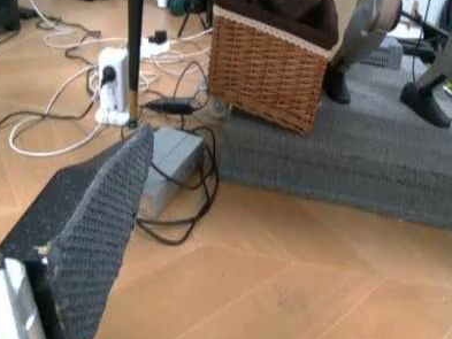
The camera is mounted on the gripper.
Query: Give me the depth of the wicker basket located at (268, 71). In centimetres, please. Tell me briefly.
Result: I'd estimate 94.6 cm.
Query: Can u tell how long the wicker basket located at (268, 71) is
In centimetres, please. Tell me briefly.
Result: I'd say 28.6 cm.
